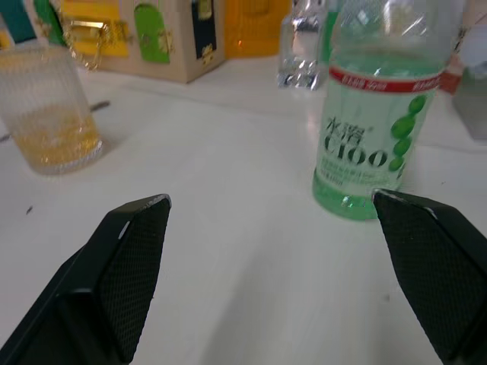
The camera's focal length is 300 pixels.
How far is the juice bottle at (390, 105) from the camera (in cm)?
16.9
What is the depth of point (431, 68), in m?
0.152
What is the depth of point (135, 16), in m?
0.404
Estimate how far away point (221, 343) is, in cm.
14.6
